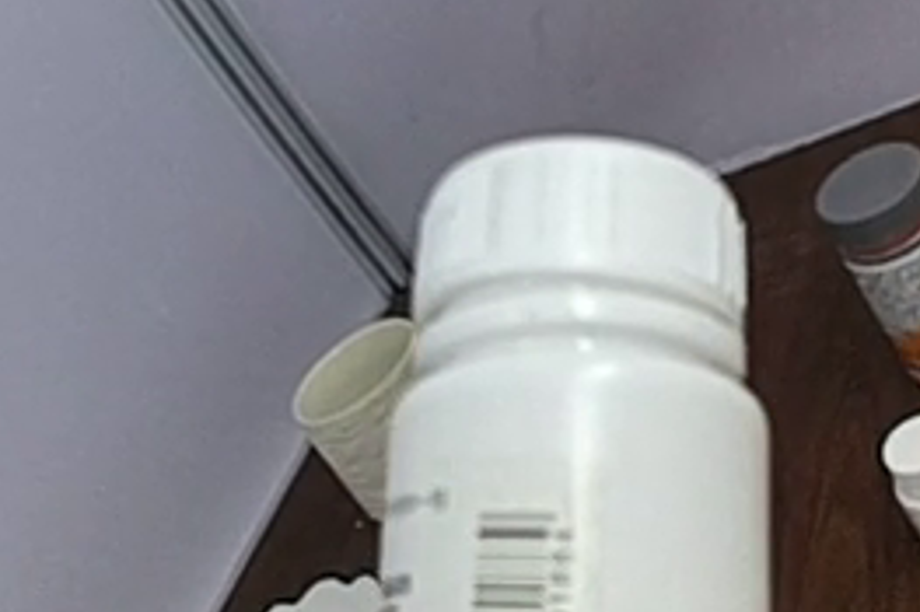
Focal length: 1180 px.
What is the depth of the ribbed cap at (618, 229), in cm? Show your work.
Physical size: about 2.8 cm
Opposite edges: (421, 229), (743, 229)
Apparent size = 743 - 421 = 322 px
Distance from the camera = focal length * physical size / apparent size = 1180 * 2.8 / 322 = 10.3 cm
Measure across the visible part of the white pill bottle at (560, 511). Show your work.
Physical size: about 3.0 cm
Opposite edges: (391, 505), (768, 519)
Apparent size = sqrt((768 - 391)^2 + (519 - 505)^2) = 377 px
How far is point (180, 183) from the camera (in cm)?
85.9
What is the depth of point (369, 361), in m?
0.692
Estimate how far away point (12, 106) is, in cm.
75.0
